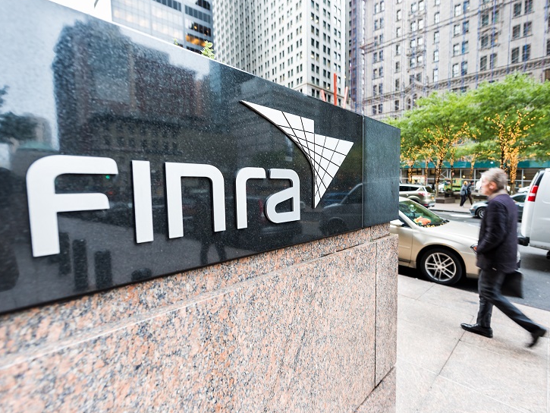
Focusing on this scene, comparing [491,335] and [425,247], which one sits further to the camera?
[425,247]

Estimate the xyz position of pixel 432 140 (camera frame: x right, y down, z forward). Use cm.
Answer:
(1316, -556, 2423)

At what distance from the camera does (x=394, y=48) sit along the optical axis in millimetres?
53278

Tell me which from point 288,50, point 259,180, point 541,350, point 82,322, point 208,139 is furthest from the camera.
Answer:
point 288,50

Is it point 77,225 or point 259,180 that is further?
point 259,180

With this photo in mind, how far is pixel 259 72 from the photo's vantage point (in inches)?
3023

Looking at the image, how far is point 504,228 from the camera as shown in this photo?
11.0ft

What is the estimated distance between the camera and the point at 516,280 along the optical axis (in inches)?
138

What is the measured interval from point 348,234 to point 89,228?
1.48m

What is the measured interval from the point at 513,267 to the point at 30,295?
4397 mm

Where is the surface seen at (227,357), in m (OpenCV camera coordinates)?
(-0.19, 0.61, 1.20)

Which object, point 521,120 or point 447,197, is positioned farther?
point 447,197

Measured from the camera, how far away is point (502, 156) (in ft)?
62.5

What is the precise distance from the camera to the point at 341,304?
180 cm

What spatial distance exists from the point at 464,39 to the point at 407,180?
978 inches

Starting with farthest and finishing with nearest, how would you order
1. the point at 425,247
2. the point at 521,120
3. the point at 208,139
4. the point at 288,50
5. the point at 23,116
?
1. the point at 288,50
2. the point at 521,120
3. the point at 425,247
4. the point at 208,139
5. the point at 23,116

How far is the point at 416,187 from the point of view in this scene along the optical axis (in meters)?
20.1

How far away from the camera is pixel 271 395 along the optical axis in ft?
4.59

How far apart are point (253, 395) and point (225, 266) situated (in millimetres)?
613

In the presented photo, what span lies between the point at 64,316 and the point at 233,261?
582mm

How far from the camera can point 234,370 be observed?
48.4 inches

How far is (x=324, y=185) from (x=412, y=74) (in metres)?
58.7

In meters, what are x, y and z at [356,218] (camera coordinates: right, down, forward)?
(0.52, 0.08, 1.88)
